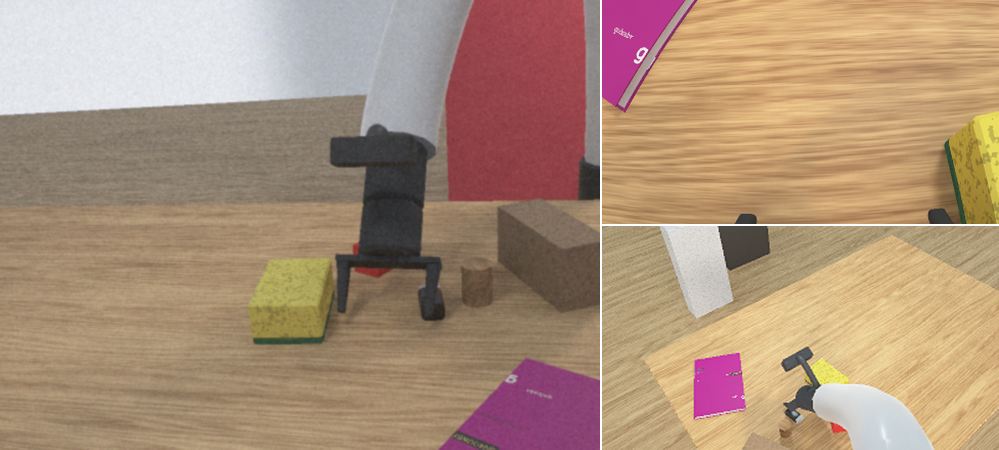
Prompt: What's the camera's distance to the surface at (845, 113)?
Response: 15.6cm

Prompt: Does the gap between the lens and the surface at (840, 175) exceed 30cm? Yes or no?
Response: no

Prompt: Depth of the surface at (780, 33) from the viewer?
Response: 17.5cm

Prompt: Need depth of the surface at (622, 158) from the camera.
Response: 16.3cm

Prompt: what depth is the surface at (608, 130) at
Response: 16.9cm

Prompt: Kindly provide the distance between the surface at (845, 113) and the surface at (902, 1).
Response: 7.5cm

